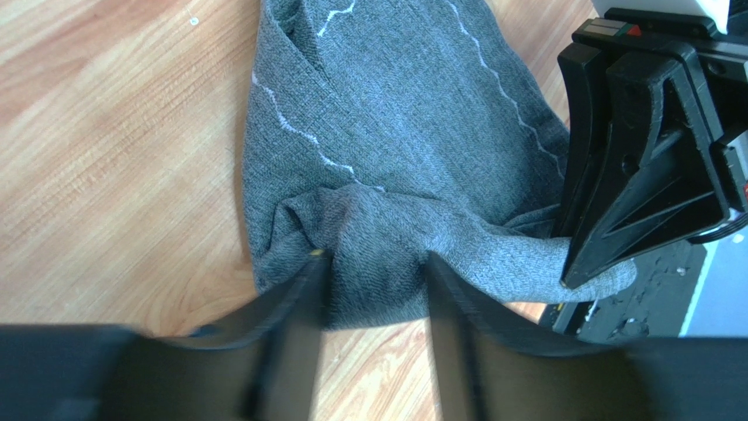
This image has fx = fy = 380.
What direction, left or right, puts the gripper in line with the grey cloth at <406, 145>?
To bring the tool in line with the grey cloth at <406, 145>, nudge it right.
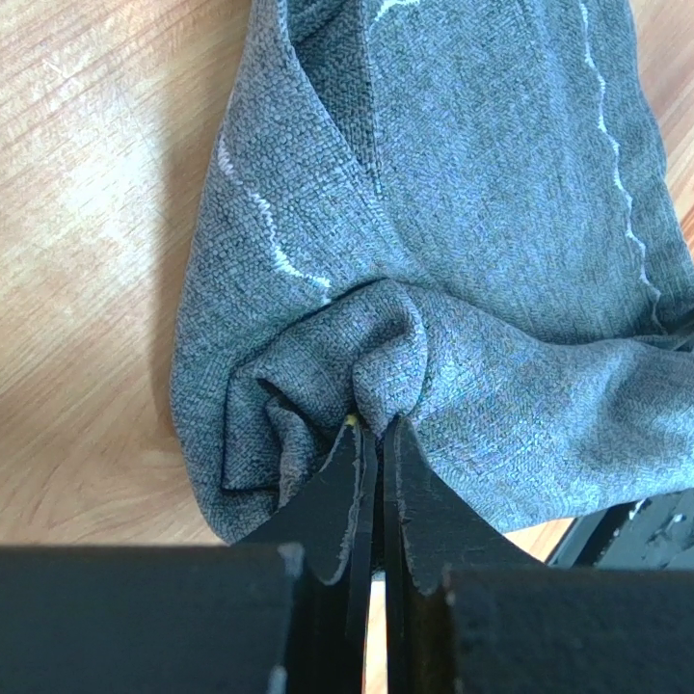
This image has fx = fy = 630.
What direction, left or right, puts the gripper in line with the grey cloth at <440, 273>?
To bring the tool in line with the grey cloth at <440, 273>, nudge it right.
